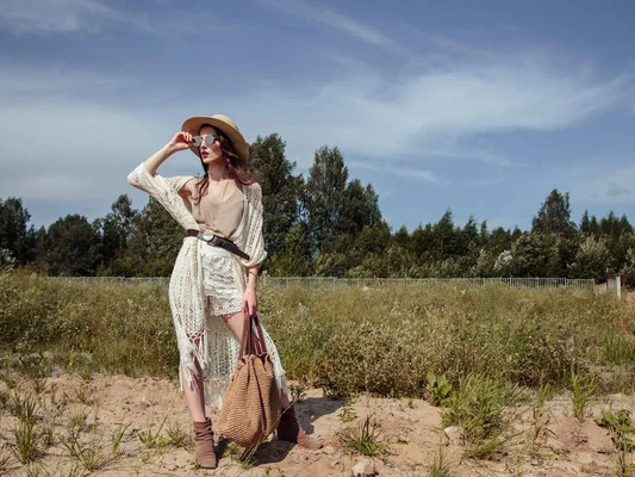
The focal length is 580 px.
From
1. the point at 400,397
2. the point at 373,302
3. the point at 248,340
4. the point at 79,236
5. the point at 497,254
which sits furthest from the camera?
the point at 79,236

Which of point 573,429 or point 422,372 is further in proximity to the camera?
point 422,372

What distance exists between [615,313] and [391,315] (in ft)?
12.8

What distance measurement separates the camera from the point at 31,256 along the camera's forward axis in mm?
61848

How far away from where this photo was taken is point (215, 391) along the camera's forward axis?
3964 mm

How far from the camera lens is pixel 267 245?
41581 millimetres

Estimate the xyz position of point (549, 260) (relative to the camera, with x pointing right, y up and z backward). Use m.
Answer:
(12.92, -1.23, -32.61)

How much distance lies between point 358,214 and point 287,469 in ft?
153

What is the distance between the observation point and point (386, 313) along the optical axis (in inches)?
322

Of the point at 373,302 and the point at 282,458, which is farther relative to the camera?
the point at 373,302

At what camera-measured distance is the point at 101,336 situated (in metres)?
6.96

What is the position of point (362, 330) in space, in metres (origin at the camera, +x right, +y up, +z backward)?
(0.42, -0.85, -5.40)

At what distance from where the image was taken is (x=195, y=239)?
377 centimetres

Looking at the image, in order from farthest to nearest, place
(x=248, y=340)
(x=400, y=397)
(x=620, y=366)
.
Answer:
1. (x=620, y=366)
2. (x=400, y=397)
3. (x=248, y=340)

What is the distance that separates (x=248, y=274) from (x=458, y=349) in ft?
7.96

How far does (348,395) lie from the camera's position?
4.91 meters

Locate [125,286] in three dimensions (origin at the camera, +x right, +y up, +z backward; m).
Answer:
(-4.06, -1.02, -12.28)

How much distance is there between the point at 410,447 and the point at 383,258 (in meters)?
30.1

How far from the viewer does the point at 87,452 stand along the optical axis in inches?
145

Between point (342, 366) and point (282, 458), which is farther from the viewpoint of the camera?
point (342, 366)

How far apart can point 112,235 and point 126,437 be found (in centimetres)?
5815

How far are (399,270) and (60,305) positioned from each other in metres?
25.7

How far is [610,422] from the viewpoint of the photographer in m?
4.24
